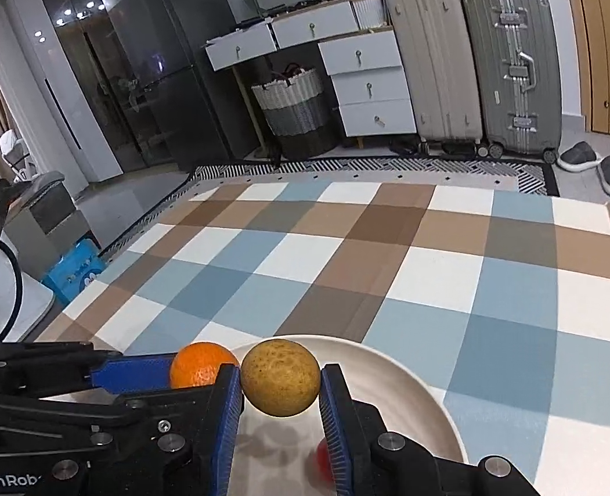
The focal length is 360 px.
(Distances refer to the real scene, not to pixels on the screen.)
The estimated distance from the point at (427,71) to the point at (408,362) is 1.4 meters.
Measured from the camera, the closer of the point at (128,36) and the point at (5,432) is the point at (5,432).
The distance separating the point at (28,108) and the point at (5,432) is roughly 3.7 meters.
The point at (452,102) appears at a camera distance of 1.3 meters.
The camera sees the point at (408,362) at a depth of 0.2 meters.
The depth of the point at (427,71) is 1.3 meters.
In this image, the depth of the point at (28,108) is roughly 2.4 meters.
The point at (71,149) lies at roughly 2.8 meters from the camera.
